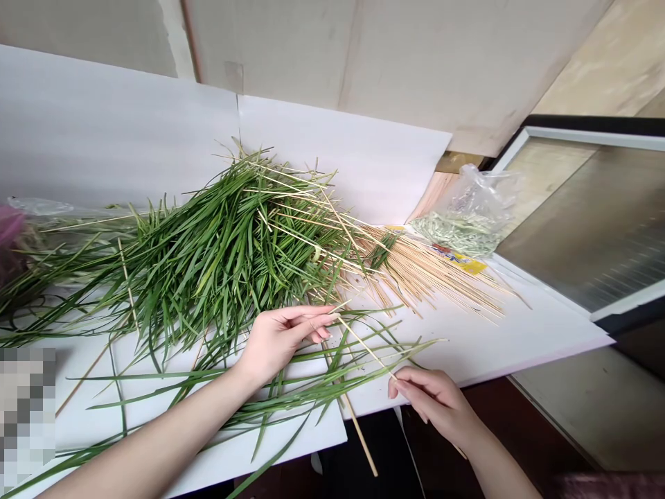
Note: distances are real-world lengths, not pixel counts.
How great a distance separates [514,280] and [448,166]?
46.6 cm

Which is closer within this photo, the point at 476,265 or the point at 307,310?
the point at 307,310

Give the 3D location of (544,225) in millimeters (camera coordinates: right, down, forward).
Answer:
(609, -93, 627)

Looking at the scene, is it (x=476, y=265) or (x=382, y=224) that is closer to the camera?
(x=476, y=265)

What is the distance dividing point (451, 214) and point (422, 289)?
328mm

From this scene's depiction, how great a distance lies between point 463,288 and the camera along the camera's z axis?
0.496m

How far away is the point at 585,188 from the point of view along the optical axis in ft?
1.738

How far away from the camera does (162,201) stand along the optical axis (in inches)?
18.33

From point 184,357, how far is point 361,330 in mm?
249

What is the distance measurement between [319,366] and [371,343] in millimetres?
92

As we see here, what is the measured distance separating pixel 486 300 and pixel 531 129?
570 millimetres

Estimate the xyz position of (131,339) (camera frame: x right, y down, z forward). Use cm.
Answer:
(-26.8, 15.9, 29.5)

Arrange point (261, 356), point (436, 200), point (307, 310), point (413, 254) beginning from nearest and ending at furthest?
point (261, 356), point (307, 310), point (413, 254), point (436, 200)

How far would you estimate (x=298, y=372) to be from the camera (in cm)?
28.1

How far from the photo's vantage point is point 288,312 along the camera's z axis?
0.260m

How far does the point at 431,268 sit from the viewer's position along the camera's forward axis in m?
0.538

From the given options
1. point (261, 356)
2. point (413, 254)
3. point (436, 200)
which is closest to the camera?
point (261, 356)

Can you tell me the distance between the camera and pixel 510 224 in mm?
632

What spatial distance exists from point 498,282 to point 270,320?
22.06 inches

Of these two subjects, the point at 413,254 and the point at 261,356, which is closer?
the point at 261,356

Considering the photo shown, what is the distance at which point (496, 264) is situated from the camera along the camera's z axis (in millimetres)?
626

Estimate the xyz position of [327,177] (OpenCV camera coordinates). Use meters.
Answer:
(-0.011, -0.202, 0.469)

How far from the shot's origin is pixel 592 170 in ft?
1.610
